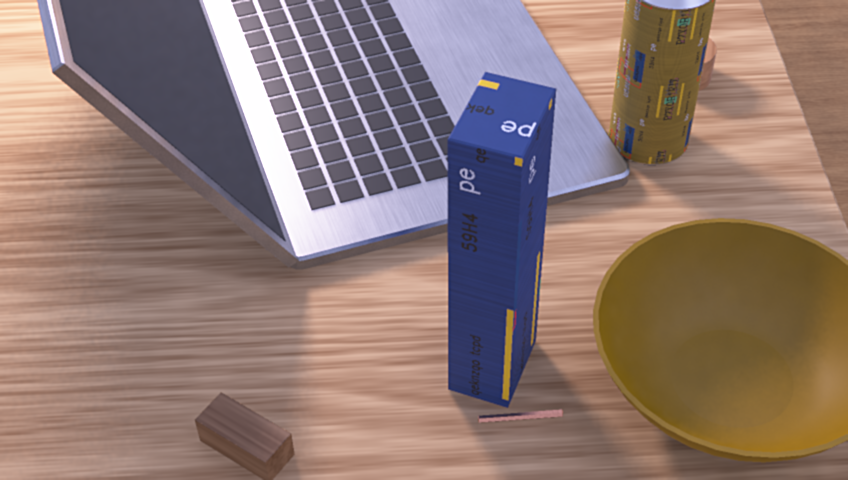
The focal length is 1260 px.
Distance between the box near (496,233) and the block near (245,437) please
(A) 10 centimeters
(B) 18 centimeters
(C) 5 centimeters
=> (B) 18 centimeters
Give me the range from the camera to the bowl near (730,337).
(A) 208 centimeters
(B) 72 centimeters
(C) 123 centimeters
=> (B) 72 centimeters
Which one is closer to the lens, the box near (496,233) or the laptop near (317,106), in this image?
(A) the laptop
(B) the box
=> (B) the box
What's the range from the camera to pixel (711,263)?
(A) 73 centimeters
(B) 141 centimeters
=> (A) 73 centimeters
